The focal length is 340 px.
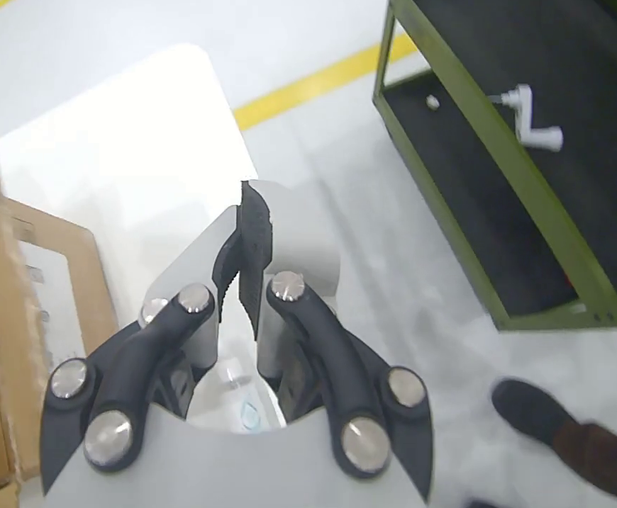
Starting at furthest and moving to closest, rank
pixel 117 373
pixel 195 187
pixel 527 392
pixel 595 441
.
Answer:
pixel 527 392 → pixel 595 441 → pixel 195 187 → pixel 117 373

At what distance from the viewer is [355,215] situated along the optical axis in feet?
3.261

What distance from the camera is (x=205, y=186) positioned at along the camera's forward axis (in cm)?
39.9

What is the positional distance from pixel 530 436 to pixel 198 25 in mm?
1658

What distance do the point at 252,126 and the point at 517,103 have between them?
76.4cm

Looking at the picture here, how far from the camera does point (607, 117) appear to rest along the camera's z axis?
22.55 inches

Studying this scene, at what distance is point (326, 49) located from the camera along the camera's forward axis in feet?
3.788

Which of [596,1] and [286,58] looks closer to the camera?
[596,1]

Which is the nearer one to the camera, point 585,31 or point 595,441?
point 585,31

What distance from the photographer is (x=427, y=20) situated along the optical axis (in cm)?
58.3

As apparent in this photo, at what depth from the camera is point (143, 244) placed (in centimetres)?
39.0

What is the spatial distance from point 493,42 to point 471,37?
3.7cm

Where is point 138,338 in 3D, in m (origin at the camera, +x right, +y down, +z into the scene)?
(-0.038, 0.019, 0.073)

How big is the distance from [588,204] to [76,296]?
0.694 metres

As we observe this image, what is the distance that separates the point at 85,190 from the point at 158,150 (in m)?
0.116

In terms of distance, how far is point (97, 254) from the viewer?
0.392m

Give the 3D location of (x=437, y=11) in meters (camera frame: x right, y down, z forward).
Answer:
(0.243, -0.447, 0.618)

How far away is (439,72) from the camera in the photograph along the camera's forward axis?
0.614 meters

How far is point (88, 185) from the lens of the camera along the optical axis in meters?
0.415

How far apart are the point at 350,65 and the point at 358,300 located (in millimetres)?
768

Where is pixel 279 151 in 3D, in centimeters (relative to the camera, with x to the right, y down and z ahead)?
(-9.7, -31.5, 105.8)

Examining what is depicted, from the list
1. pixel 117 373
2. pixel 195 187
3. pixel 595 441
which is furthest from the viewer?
pixel 595 441
